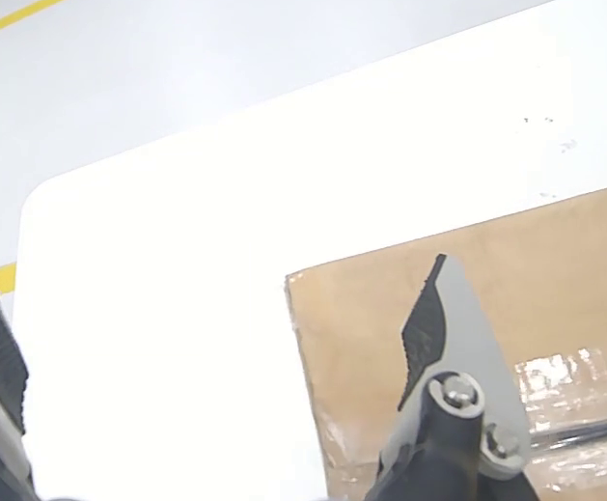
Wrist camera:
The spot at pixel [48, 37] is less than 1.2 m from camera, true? nope
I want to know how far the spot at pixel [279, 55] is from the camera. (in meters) 1.51 m
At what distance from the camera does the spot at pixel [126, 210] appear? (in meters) 0.55 m
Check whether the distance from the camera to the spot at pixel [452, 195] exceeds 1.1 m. nope
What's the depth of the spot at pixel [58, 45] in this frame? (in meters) 1.74 m
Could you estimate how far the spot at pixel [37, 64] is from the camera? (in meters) 1.71 m
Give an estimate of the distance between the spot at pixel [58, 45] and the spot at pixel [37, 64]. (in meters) 0.12 m
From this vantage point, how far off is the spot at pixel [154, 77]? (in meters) 1.55 m
